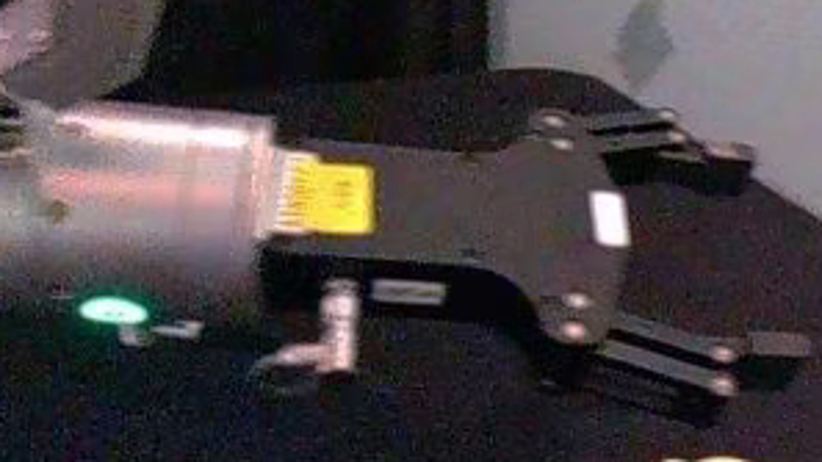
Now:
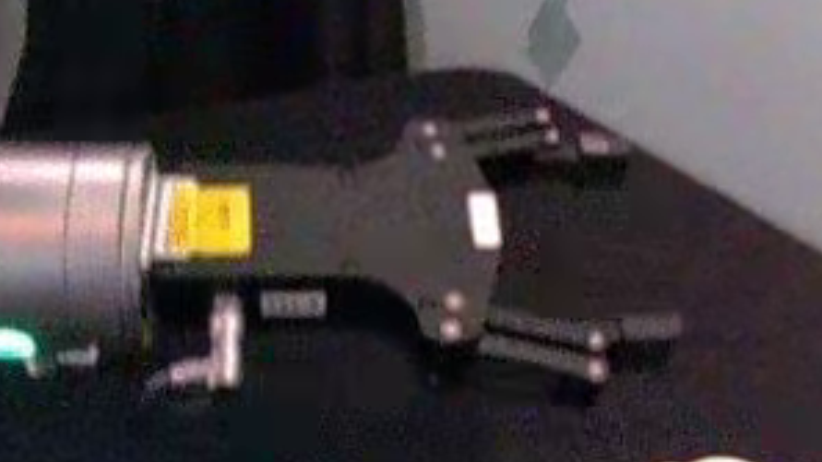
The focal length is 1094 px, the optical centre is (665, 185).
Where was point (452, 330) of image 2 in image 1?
[575, 332]
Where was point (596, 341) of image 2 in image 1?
[723, 354]
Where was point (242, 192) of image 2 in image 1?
[364, 171]
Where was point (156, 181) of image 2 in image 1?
[277, 153]
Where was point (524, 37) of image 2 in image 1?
[613, 41]
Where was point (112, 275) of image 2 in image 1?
[227, 247]
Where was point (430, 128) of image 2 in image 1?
[554, 120]
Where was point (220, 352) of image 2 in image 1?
[332, 337]
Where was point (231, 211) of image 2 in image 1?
[352, 190]
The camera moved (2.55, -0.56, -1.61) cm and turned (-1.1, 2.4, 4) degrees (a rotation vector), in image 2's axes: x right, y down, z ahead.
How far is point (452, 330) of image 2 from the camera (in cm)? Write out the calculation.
Match in image 1: (575, 332)
Lens distortion: small
Without the rotation = (575, 332) rotated by (1.1, -2.4, -4) degrees = (539, 319)
Parallax in x = 539 - 452 = 87 px
Pixels from centre = 539 - 665 = -126 px
Depth = (focal length * move right - pixels from centre * move ahead) / parallax = (1094 * 2.55 - (-126) * (-1.61)) / 87 = (2789.7 - 202.86) / 87 = 2586.84 / 87 = 29.7 cm
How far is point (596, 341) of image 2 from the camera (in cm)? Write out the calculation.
Match in image 1: (723, 354)
Lens distortion: small
Without the rotation = (723, 354) rotated by (1.1, -2.4, -4) degrees = (688, 329)
Parallax in x = 688 - 596 = 92 px
Pixels from centre = 688 - 665 = 23 px
Depth = (focal length * move right - pixels from centre * move ahead) / parallax = (1094 * 2.55 - 23 * (-1.61)) / 92 = (2789.7 - (-37.03)) / 92 = 2826.73 / 92 = 30.7 cm
